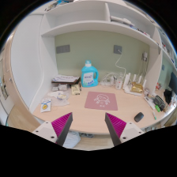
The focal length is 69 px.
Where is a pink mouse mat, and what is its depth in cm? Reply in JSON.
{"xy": [100, 99], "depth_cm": 58.0}
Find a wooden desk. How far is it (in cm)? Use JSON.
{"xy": [83, 118], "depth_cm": 42.8}
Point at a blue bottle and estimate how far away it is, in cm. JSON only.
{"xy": [89, 74], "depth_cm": 66.6}
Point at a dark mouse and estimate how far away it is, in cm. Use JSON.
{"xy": [139, 117], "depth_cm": 37.4}
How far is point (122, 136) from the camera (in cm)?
6.4
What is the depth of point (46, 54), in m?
0.530
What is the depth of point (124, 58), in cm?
63.7
